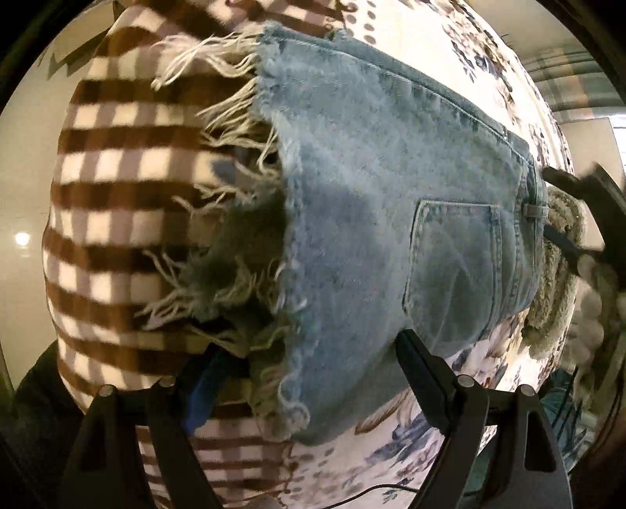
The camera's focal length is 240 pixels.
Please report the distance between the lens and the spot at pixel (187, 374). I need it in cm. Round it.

About 7 centimetres from the camera.

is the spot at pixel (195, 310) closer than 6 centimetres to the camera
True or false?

False

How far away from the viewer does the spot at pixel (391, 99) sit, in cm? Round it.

I'd say 13 centimetres.

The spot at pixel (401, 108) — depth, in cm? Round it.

I'd estimate 13 centimetres.

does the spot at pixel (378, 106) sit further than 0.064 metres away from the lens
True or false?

True

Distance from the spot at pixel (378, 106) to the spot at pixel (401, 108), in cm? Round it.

That's roughly 2 centimetres.

